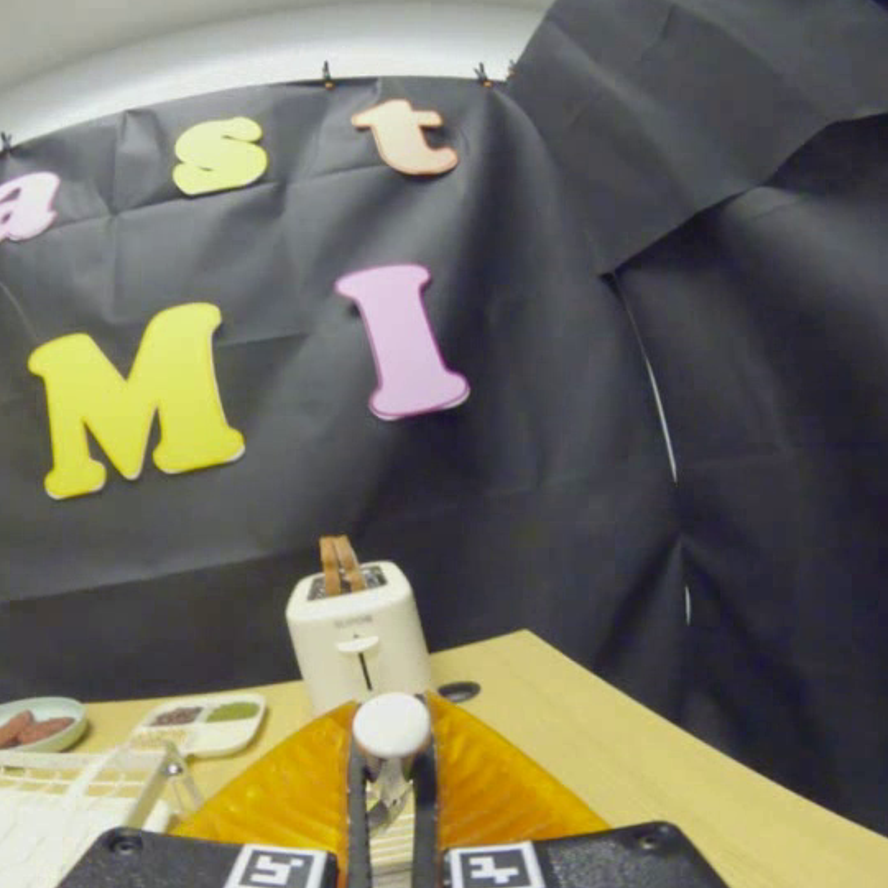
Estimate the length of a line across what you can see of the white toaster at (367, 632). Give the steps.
Physical size ~ 11.4 cm
Edge pixels: (295, 648), (418, 622)
Size in the image = sqrt((418 - 295)**2 + (648 - 622)**2) = 126 px
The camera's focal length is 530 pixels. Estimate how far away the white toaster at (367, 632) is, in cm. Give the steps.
Distance = focal length * physical size / size in the image = 530 * 11.4 / 126 = 48.0 cm
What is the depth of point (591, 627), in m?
0.82
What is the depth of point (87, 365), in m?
0.74
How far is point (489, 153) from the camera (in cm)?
84.4
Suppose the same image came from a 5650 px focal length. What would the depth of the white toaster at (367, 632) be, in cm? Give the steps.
Distance = focal length * physical size / size in the image = 5650 * 11.4 / 126 = 511.2 cm
